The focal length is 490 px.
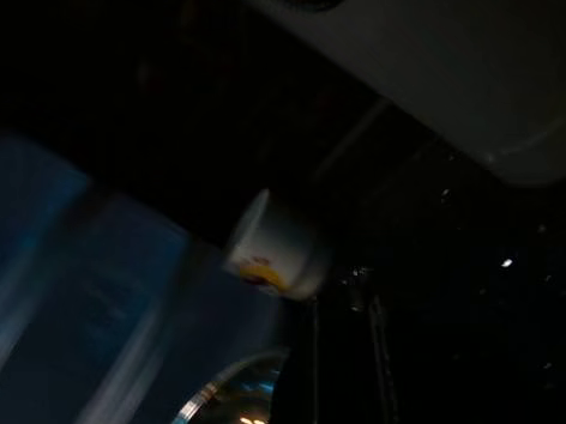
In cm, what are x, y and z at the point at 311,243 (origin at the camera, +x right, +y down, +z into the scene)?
(2.7, 3.0, 46.1)

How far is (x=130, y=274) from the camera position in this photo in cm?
44.7

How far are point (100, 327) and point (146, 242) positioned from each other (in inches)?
3.42

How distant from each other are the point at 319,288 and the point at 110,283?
7.44 inches

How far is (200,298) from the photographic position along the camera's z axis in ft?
1.497

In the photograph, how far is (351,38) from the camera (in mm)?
187

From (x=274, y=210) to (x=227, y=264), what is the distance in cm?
6.7

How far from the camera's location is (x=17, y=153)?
0.450m

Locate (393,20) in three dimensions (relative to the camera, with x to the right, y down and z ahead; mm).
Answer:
(41, -70, 176)

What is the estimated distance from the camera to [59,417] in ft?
1.384

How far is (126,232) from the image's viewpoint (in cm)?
46.3

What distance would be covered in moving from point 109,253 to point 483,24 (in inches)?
14.70

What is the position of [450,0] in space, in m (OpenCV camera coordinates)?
(0.060, -0.076, 0.170)

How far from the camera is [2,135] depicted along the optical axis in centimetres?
44.5

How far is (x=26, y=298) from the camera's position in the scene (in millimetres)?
410

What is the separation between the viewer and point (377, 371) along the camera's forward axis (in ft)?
0.238

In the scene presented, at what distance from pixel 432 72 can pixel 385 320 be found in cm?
13.4

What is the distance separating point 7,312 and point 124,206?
132 millimetres
